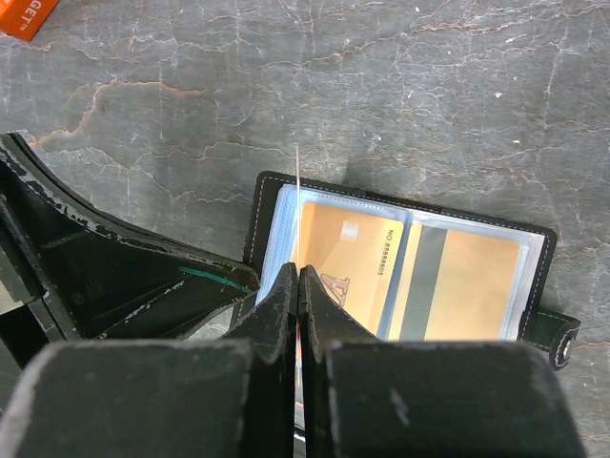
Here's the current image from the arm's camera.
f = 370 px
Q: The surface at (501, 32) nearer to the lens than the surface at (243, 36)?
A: yep
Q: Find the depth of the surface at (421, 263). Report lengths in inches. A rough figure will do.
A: 8 inches
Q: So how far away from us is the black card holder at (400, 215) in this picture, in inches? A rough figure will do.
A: 8 inches
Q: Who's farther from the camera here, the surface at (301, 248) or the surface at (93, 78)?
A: the surface at (93, 78)
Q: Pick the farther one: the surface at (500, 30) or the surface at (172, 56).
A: the surface at (172, 56)
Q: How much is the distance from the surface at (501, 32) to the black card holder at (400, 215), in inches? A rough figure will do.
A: 4 inches
